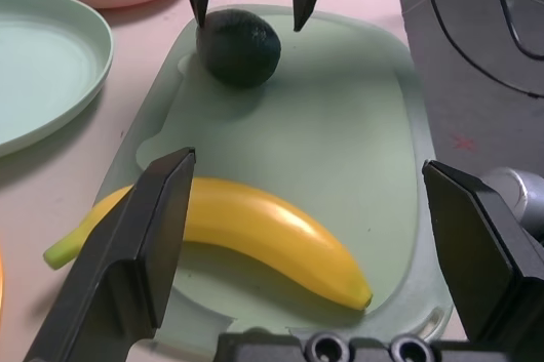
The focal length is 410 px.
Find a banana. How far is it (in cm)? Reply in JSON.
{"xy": [236, 216], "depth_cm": 19.5}
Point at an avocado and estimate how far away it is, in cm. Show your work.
Pixel: (238, 47)
Edge pixels: (197, 48), (280, 48)
Size in the image = 280 − 197 = 83 px
Real size ≈ 6.0 cm
Distance = focal length × real size ÷ size in the image = 410 × 6.0 ÷ 83 = 29.6 cm
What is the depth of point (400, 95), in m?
0.313
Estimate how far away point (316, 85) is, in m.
0.315
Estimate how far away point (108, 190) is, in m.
0.237
